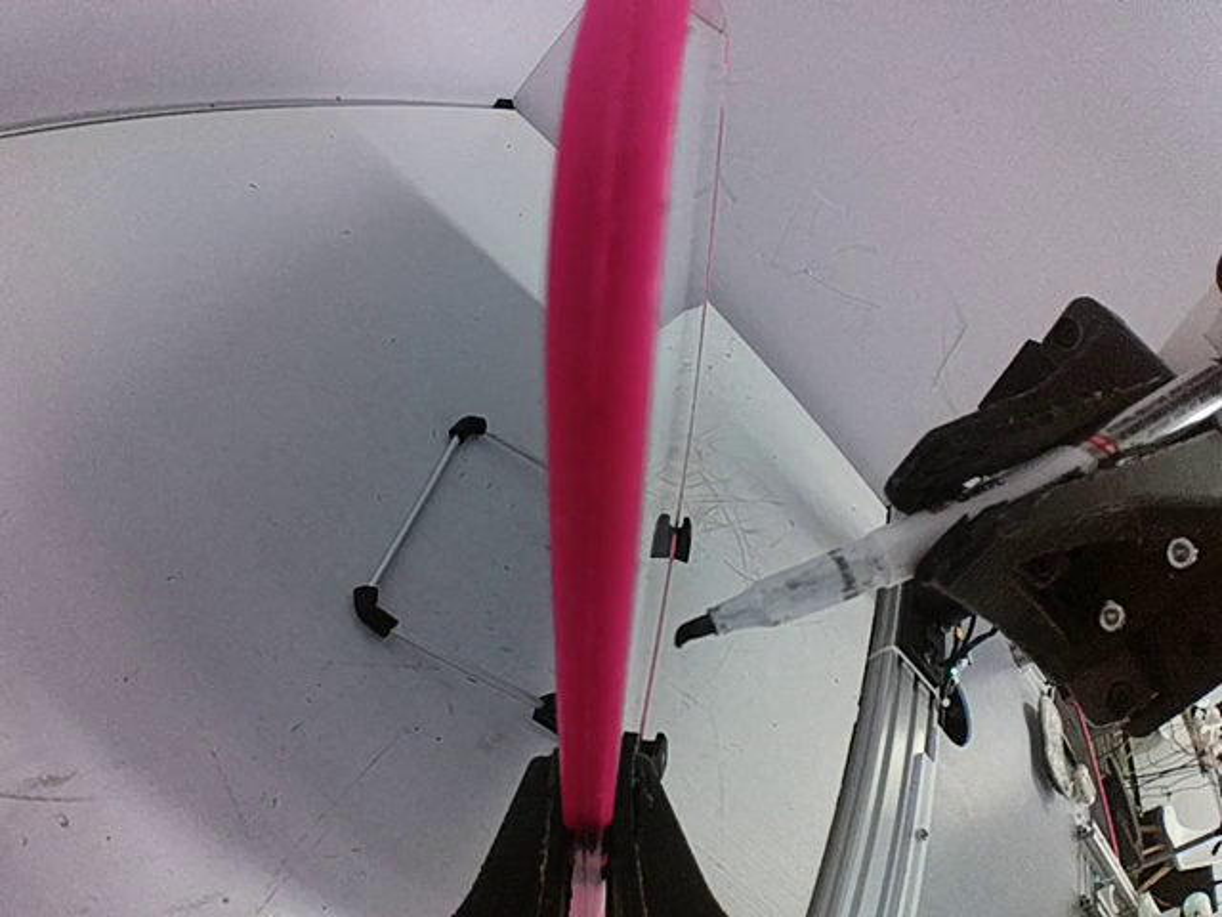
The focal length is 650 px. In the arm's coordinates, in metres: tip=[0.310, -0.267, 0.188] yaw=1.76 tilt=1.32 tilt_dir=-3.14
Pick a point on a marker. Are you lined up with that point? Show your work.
Marker: at (841, 570)
Going straight down, the gripper lands at: (313, 868)
Error right in the picture ≈ 0.019 m
Error up in the picture ≈ 0.025 m
Picture right, in the arm's axes = (cos(yaw), sin(yaw)) = (cos(1.76), sin(1.76)) = (-0.188, 0.982)
Picture up, in the arm's axes = (-sin(yaw), cos(yaw)) = (-0.982, -0.188)
Move = error right × picture right + error up × picture up = 0.019 × (-0.188, 0.982) + 0.025 × (-0.982, -0.188) = (-0.028, 0.014) m
Target = tip + move = (0.310, -0.267) + (-0.028, 0.014) = (0.282, -0.253) m
Length of the move = √((-0.028)² + 0.014²) = 0.031 m
Lined up (within 0.02 m)? 0.031 ≥ 0.02, so no
